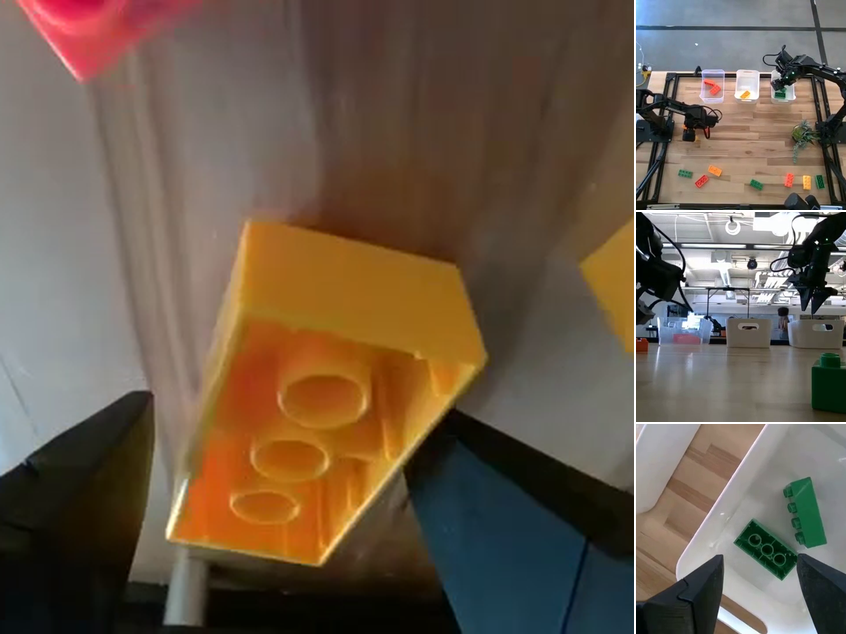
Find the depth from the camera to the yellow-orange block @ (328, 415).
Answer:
0.079 m
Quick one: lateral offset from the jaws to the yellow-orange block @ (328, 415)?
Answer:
right 0.003 m
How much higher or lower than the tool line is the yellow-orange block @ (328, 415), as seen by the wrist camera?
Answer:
up 0.016 m
